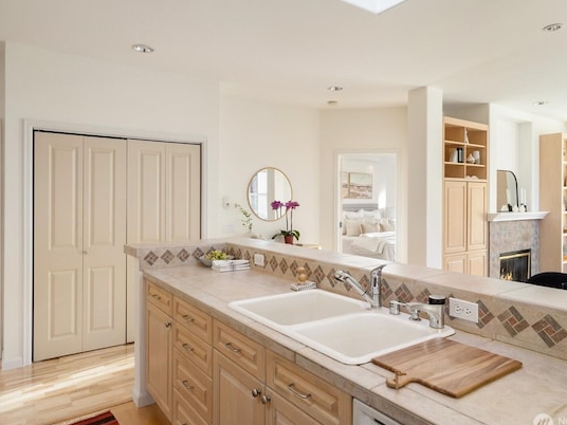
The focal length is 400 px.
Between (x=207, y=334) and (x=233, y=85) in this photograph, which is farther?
(x=233, y=85)

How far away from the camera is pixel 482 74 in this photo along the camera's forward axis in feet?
13.4

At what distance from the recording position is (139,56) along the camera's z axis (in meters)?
3.57

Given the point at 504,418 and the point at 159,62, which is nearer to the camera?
the point at 504,418

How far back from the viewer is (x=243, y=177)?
5220mm

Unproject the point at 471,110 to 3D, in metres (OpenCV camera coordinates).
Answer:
(2.64, -1.44, 5.56)

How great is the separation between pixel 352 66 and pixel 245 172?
2048 millimetres

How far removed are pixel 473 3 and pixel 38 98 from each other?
341 centimetres

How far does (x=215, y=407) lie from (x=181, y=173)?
2.82 metres

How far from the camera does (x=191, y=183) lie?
4209 mm

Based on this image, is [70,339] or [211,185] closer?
[70,339]

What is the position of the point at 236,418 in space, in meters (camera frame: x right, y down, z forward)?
(-0.18, 0.81, 1.57)

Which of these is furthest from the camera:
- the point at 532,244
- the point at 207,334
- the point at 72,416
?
the point at 532,244

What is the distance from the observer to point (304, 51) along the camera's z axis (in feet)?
11.2

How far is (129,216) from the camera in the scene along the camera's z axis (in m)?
3.84

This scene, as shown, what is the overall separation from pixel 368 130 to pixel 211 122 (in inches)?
96.4

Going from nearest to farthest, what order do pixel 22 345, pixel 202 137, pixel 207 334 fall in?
pixel 207 334
pixel 22 345
pixel 202 137

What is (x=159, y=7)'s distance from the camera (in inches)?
104

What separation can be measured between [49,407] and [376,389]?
262 centimetres

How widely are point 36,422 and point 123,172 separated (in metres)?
2.12

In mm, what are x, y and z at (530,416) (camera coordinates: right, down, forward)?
(542, 447, 864)

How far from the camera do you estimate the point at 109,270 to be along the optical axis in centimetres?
375

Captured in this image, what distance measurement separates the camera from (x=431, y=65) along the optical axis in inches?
148
